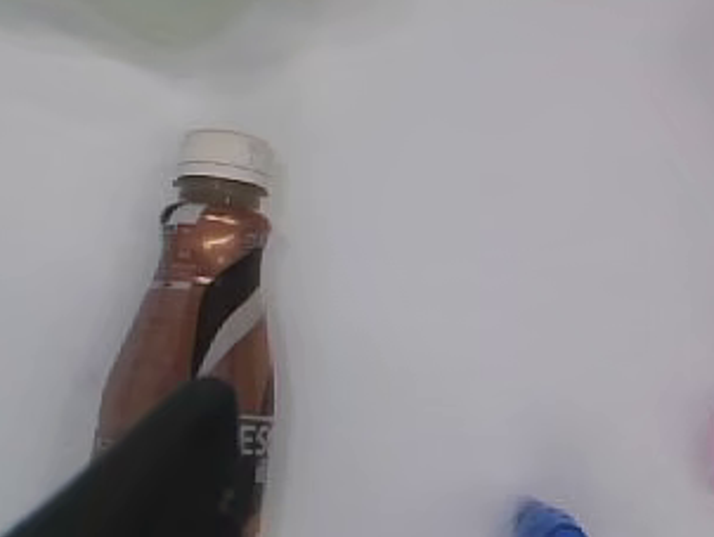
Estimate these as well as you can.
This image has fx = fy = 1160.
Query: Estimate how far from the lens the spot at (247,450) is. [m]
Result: 0.393 metres.
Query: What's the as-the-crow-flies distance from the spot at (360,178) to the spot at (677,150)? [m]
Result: 0.134 metres.
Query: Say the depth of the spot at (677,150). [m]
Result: 0.473 metres.
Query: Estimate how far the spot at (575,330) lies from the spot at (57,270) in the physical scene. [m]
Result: 0.197 metres.
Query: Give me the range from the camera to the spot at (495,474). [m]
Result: 0.453 metres.
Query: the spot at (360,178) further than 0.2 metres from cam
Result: Yes.
